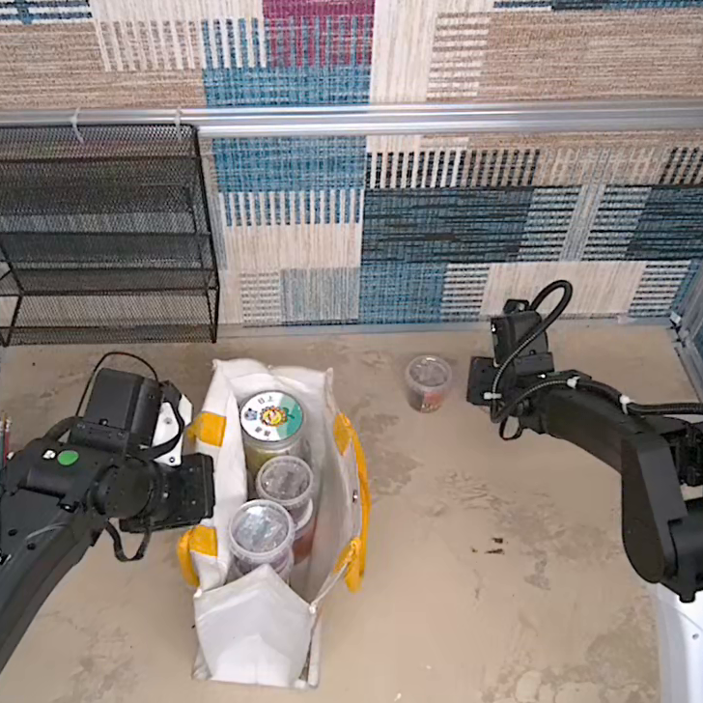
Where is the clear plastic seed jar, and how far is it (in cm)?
(429, 377), 111.1 cm
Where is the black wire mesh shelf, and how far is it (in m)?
(65, 234), 1.122 m
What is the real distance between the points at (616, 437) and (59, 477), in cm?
48.6
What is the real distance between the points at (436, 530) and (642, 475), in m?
0.420
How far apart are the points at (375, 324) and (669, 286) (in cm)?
49.3
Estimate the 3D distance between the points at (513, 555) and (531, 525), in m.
0.058
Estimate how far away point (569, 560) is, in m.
0.966
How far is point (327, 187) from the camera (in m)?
1.070
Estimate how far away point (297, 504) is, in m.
0.856
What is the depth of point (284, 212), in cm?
110.0
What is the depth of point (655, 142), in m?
1.020
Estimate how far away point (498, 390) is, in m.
0.865
